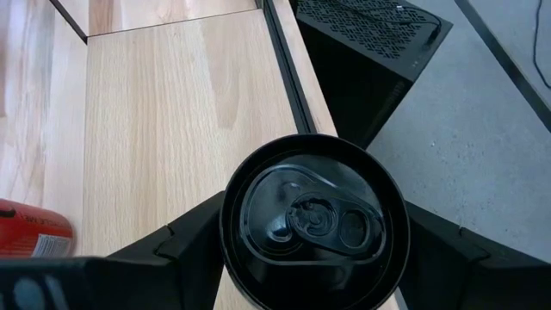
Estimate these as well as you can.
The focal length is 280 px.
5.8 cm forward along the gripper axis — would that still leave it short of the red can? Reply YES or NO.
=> YES
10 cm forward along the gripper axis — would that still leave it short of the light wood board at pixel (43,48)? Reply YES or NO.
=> YES
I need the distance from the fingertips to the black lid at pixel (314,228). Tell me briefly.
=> 3.8 cm.
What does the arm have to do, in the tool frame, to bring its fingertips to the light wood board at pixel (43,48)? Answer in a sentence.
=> It's 31.3 cm left, 6.0 cm up and 28.3 cm forward.
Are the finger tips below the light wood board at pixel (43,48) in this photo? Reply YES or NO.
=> YES.
